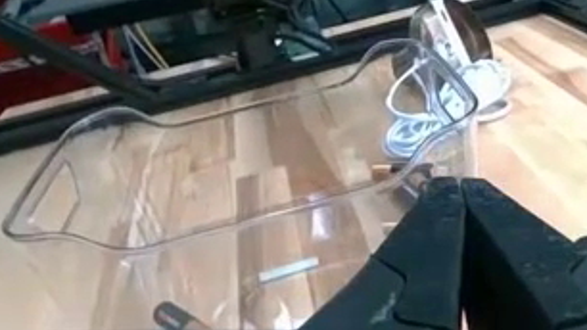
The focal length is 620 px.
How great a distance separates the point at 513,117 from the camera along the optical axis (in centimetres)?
52.9

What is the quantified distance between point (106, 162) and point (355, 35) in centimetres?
33.7

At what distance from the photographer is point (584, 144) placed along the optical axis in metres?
0.46

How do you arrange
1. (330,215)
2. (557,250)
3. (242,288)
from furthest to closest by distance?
(330,215) > (242,288) > (557,250)

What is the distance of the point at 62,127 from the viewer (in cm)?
76.9

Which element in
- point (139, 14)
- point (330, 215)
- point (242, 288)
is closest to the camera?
point (242, 288)

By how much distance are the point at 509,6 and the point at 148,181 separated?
0.48 meters

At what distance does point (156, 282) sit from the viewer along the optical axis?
45.9 centimetres

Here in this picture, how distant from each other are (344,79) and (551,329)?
0.67 m

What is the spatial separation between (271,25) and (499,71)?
0.30 metres

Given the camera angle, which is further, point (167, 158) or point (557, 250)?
point (167, 158)

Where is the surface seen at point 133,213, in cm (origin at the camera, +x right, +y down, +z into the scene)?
(-13.1, 3.9, 56.2)

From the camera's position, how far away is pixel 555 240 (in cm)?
7.6

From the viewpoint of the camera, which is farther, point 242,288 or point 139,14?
point 139,14

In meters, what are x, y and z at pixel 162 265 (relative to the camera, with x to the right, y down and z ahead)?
(-0.090, 0.070, 0.477)

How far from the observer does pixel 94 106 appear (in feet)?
2.58

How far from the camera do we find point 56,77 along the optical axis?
234.3 cm

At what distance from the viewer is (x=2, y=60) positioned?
88.74 inches

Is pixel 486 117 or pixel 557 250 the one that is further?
pixel 486 117

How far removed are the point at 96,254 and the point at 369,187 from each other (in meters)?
0.21

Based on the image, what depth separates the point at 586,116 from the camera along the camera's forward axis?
1.632 ft

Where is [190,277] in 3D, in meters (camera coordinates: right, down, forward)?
(-0.067, 0.075, 0.455)

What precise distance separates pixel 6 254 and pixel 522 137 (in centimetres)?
42.9
